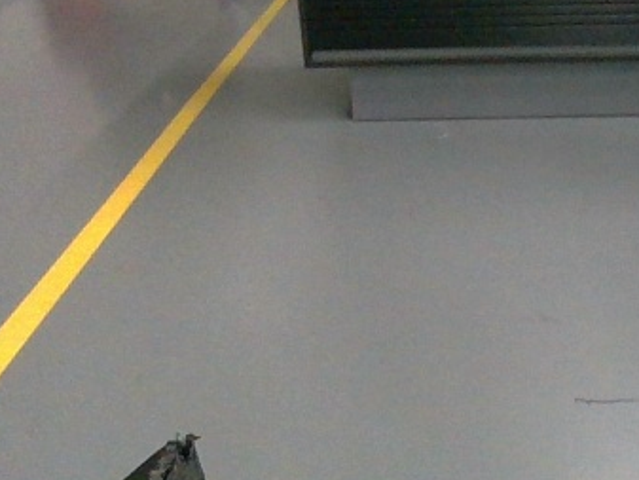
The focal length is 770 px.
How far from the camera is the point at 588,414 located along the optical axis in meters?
0.917

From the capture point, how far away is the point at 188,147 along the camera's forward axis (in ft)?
6.016

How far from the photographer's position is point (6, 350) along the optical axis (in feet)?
3.817

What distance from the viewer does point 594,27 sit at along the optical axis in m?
1.666

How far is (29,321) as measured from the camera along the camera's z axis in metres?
1.224

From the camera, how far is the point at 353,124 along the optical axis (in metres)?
1.895

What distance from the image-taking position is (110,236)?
146.1cm

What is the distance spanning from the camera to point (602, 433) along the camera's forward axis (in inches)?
34.84
